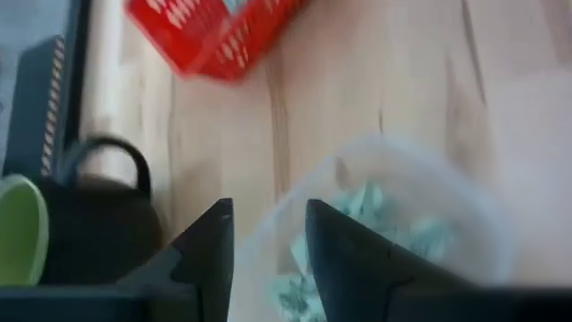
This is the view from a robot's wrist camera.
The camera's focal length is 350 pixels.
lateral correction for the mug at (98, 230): Left
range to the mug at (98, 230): 0.225m
